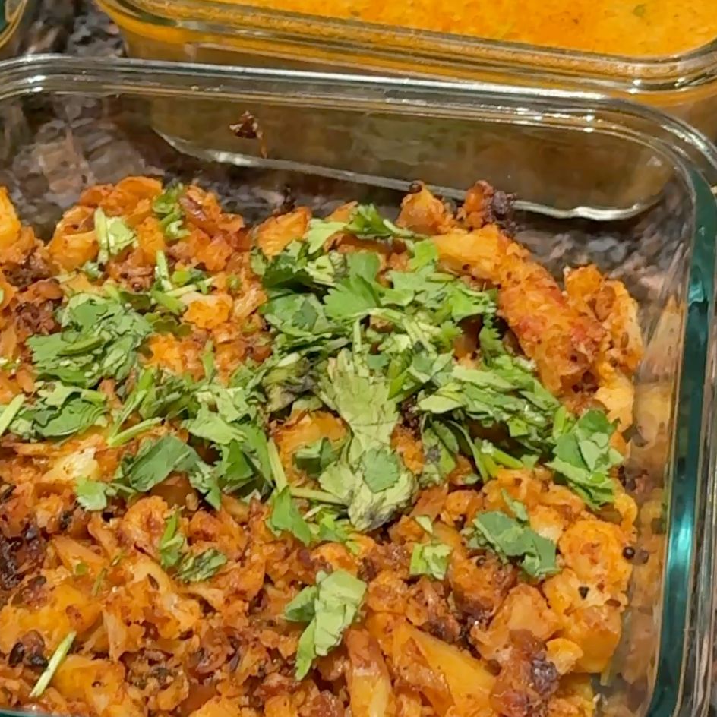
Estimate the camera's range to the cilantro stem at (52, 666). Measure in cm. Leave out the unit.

32.4

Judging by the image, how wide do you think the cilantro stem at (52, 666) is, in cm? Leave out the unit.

0.2

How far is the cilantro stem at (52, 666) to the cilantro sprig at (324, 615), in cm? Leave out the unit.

4.9

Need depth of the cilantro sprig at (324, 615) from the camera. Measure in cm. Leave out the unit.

31.9

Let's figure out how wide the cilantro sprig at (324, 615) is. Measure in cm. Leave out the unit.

1.1

